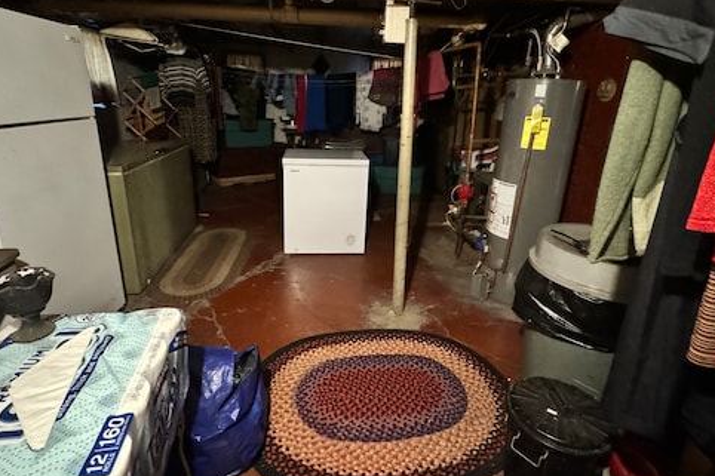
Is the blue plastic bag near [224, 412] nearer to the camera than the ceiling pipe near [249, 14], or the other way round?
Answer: the blue plastic bag
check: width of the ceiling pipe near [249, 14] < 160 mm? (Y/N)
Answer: Y
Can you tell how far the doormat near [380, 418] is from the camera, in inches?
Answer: ~77.8 in
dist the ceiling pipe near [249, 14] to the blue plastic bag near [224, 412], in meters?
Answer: ~2.578 m
